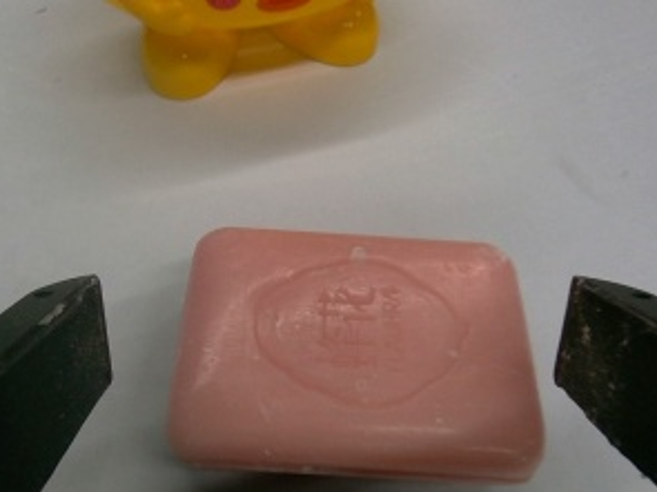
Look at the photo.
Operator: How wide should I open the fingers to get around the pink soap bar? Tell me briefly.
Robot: Around 5.0 centimetres across.
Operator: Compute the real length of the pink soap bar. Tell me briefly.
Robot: Probably 7.2 centimetres.
